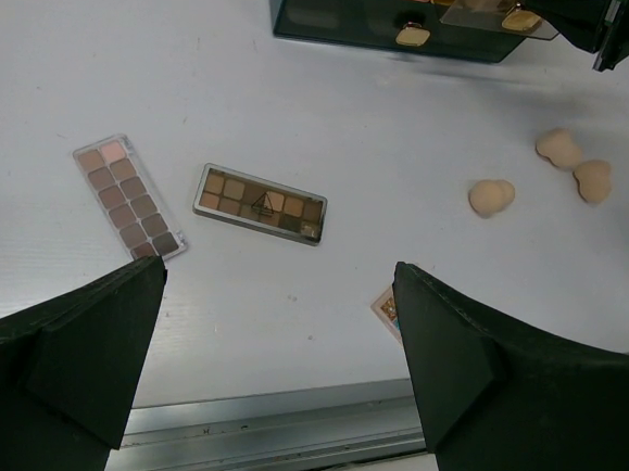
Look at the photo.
- With the gripper opened to 10 cm, will the pink-brown eyeshadow palette located at <130, 201> fit between the fingers?
- yes
- I need the length of the pink-brown eyeshadow palette located at <130, 201>.
- About 13.1 cm, I think.
